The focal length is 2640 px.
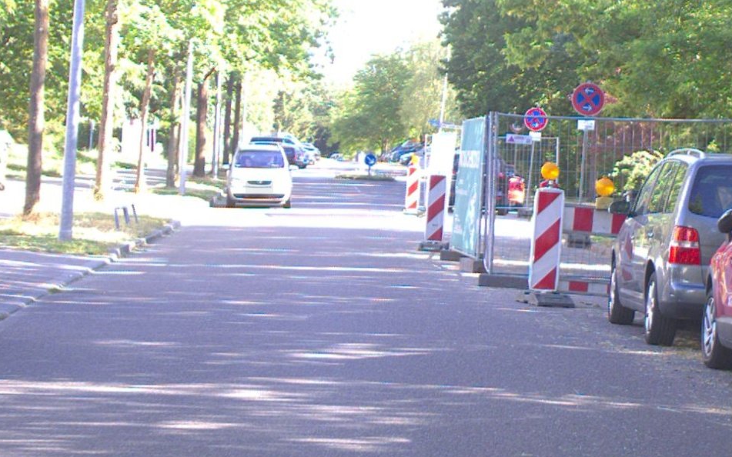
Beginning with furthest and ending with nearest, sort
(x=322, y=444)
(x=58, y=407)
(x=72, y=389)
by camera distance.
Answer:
(x=72, y=389) → (x=58, y=407) → (x=322, y=444)

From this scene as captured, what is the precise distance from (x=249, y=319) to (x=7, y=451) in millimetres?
9679

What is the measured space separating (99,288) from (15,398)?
1162 centimetres

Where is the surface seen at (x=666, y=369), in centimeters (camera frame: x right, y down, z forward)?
(221, 103, 1934)

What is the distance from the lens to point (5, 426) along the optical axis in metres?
14.2

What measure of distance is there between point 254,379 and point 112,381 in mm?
960

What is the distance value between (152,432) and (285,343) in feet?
20.2

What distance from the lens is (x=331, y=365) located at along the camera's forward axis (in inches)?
728

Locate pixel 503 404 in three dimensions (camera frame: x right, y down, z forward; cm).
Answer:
(83, 105, 1586)

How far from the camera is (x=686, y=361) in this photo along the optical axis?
2017 cm

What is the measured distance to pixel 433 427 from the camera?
14.6m

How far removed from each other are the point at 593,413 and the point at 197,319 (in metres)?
7.50

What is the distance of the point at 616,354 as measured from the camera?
20.5 metres

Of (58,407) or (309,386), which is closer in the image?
(58,407)

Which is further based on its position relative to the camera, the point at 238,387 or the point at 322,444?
the point at 238,387

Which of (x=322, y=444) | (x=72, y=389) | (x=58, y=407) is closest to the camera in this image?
(x=322, y=444)

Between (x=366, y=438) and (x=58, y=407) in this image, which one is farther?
(x=58, y=407)

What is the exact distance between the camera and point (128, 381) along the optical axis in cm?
1697

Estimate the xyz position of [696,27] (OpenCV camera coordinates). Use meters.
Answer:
(4.81, -2.91, 38.19)

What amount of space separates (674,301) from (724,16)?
13.6 meters

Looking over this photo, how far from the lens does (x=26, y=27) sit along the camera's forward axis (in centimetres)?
7573

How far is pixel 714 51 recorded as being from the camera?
36.1m

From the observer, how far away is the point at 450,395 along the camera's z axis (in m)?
16.4
